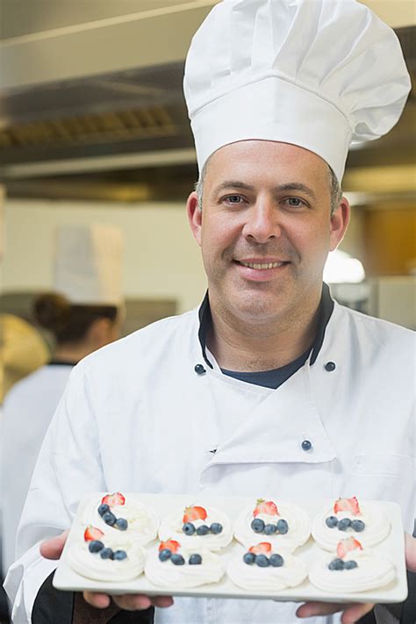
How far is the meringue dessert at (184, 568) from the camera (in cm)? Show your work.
Edge pixels: (145, 561), (224, 570)
Physical size ~ 7.7 cm
Size in the image = sqrt((224 - 145)**2 + (570 - 561)**2) = 80 px
Focal length ~ 1550 px
Distance from the camera = focal length * physical size / size in the image = 1550 * 7.7 / 80 = 149.2 cm
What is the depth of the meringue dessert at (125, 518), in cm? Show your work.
Edge pixels: (82, 517), (157, 522)
Physical size ~ 7.6 cm
Size in the image = sqrt((157 - 82)**2 + (522 - 517)**2) = 75 px
Distance from the camera = focal length * physical size / size in the image = 1550 * 7.6 / 75 = 157.1 cm
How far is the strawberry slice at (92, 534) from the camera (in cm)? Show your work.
Edge pixels: (83, 534), (104, 534)
Physical size ~ 2.0 cm
Size in the image = 104 - 83 = 21 px
Distance from the camera = focal length * physical size / size in the image = 1550 * 2.0 / 21 = 147.6 cm
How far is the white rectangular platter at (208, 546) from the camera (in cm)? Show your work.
Edge pixels: (64, 546), (404, 553)
Physical size ~ 32.8 cm
Size in the image = sqrt((404 - 64)**2 + (553 - 546)**2) = 340 px
Distance from the camera = focal length * physical size / size in the image = 1550 * 32.8 / 340 = 149.5 cm
